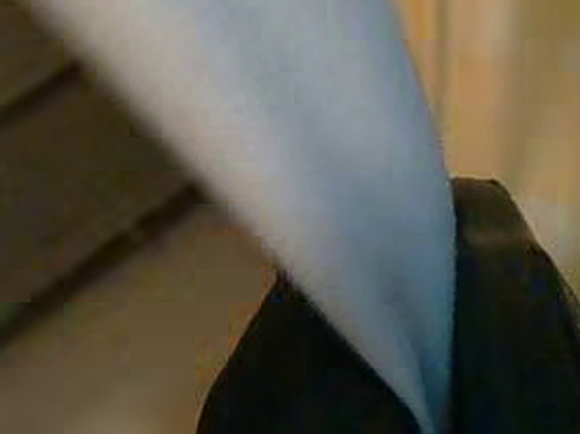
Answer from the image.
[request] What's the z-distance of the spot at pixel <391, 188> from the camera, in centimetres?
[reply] 6.4 cm
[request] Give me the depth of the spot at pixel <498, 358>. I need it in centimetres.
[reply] 6.2 cm
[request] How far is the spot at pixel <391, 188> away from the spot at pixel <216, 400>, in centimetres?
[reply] 2.1 cm
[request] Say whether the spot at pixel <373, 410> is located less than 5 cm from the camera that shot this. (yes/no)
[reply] no
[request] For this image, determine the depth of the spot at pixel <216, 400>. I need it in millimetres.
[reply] 64 mm
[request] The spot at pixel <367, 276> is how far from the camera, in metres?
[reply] 0.064 m
